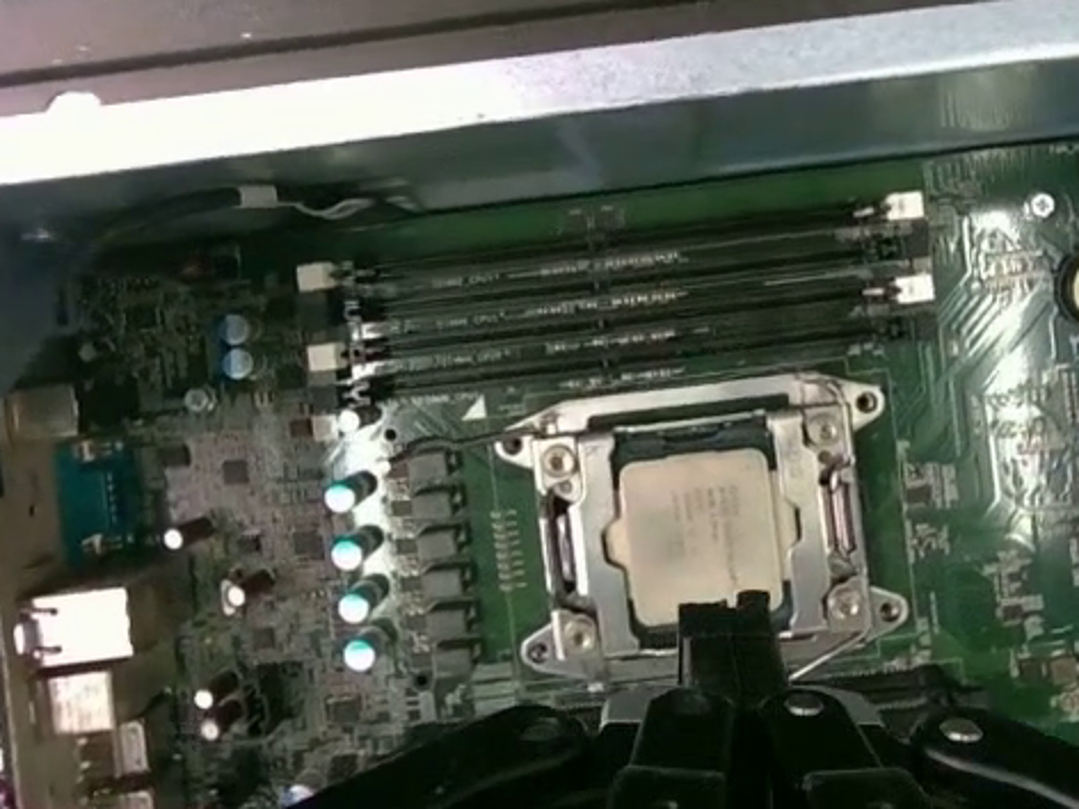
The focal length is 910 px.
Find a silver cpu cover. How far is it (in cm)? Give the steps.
Pixel: (696, 494)
Edge pixels: (544, 551), (860, 516)
Apparent size = √((860 − 544)² + (551 − 516)²) = 318 px
Actual size ≈ 8.2 cm
Depth = focal length × actual size / apparent size = 910 × 8.2 / 318 = 23.5 cm
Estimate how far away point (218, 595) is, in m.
0.240
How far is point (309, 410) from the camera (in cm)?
23.9
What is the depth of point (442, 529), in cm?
23.5
